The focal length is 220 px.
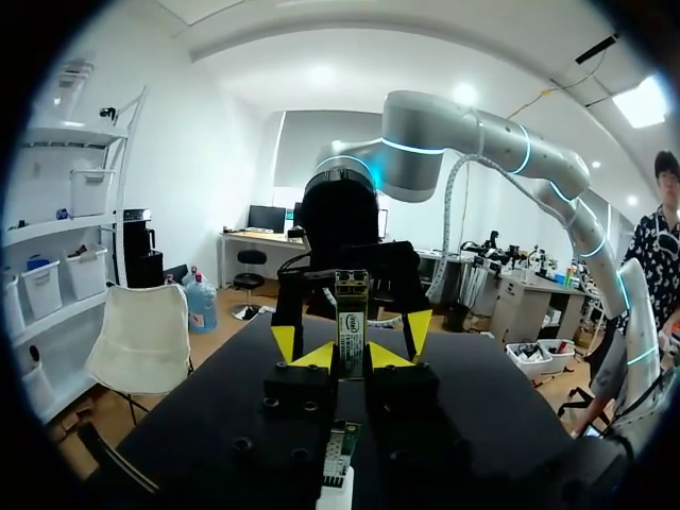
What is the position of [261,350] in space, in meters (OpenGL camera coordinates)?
(-0.189, -0.192, -0.423)

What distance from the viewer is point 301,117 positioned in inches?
107.83

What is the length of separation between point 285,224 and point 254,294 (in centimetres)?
105.2

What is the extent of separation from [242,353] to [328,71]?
8.182 ft

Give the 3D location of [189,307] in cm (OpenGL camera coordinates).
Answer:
(-135.9, -40.2, -150.5)

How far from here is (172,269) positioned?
65.96 inches

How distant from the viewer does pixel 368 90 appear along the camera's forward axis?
203.8 centimetres

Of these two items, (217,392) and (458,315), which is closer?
(217,392)

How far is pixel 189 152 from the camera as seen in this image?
164.0cm

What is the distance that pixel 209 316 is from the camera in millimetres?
1592

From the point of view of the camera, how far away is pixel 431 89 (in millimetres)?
1759

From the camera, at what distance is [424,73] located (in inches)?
59.06

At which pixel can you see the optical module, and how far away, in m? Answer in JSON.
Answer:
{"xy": [351, 312], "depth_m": 0.111}

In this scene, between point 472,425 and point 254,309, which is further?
point 254,309

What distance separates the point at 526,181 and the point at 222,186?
4.10 metres

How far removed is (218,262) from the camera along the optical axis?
2.47 metres

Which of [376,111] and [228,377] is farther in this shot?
[376,111]

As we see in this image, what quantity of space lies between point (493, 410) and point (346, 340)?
0.38 metres
